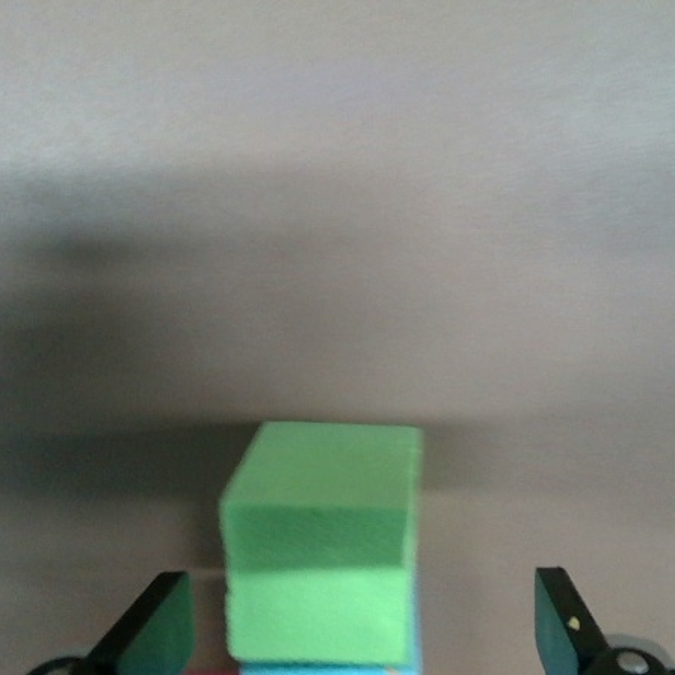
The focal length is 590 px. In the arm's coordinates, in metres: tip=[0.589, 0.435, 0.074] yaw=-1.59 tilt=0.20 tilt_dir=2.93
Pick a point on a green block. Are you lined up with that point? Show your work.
Green block: pixel (317, 506)
Where the gripper would land: (367, 563)
Gap right in the image: about -0.013 m
Gap up in the image: about 0.017 m
Image right, in the arm's axes = (cos(yaw), sin(yaw)) = (cos(-1.59), sin(-1.59)) = (-0.019, -1.000)
Image up, in the arm's axes = (-sin(yaw), cos(yaw)) = (1.000, -0.019)
Move = gap right * image right + gap up * image up = -0.013 * (-0.019, -1.000) + 0.017 * (1.000, -0.019) = (0.017, 0.013) m
New position = tip + move = (0.589, 0.435) + (0.017, 0.013) = (0.606, 0.448) m
Length of the move = sqrt(0.017^2 + 0.013^2) = 0.021 m
Lined up (within 0.02 m)? 0.021 >= 0.02, so no
